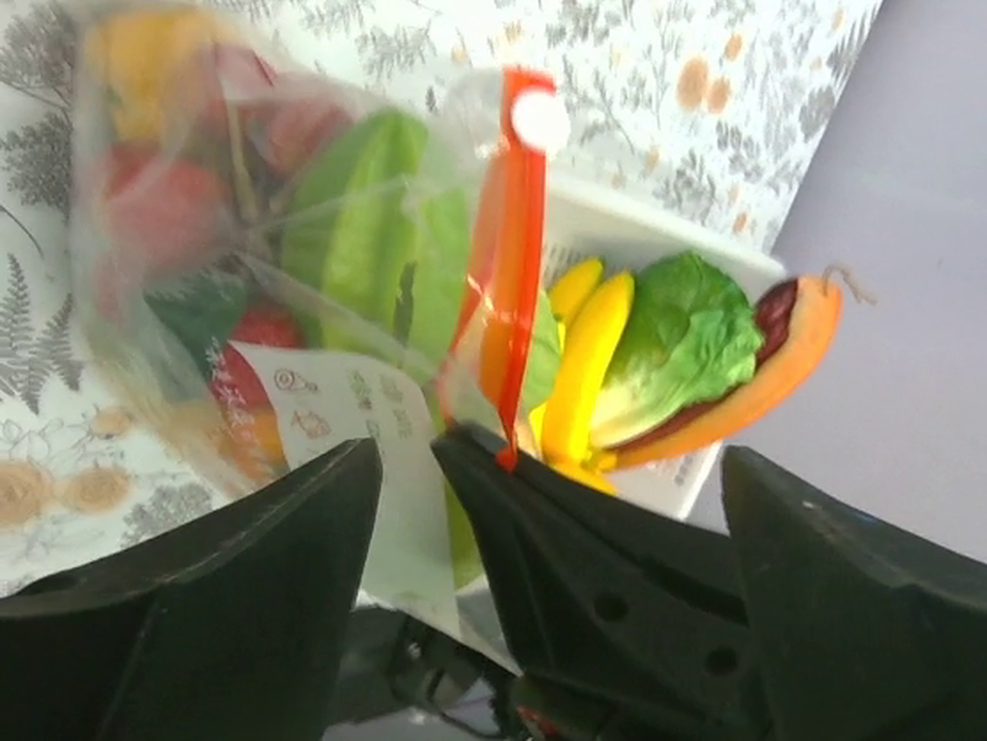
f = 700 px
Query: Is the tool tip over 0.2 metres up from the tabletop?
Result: Yes
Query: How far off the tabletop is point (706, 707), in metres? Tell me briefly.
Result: Measured up from the tabletop, point (706, 707) is at 0.319 metres.
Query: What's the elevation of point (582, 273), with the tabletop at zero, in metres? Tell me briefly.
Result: Point (582, 273) is 0.029 metres above the tabletop.
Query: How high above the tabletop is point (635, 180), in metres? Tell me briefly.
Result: Relative to the tabletop, the height of point (635, 180) is 0.000 metres.
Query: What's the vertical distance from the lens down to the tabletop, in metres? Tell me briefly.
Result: The camera is 0.360 metres above the tabletop.
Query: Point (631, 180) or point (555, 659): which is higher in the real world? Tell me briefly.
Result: Of point (631, 180) and point (555, 659), point (555, 659) is higher.
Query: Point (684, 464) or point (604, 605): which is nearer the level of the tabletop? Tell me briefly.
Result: The one that's lower is point (684, 464).
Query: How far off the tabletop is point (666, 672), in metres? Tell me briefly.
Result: Measured up from the tabletop, point (666, 672) is at 0.308 metres.
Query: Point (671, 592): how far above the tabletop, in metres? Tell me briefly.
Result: Relative to the tabletop, the height of point (671, 592) is 0.294 metres.
